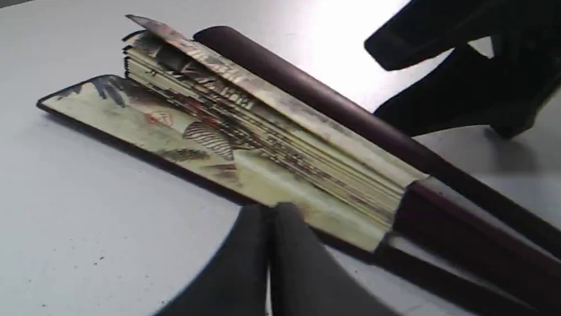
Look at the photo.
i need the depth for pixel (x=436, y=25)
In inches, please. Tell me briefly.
Looks like 7.9 inches.
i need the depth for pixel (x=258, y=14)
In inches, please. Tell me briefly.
Looks like 18.1 inches.
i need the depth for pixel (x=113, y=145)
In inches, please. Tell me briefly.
Looks like 10.8 inches.
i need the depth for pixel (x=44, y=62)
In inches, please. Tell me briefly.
Looks like 13.4 inches.
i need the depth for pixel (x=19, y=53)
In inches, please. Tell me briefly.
Looks like 13.7 inches.
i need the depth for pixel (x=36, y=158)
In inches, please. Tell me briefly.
Looks like 10.2 inches.
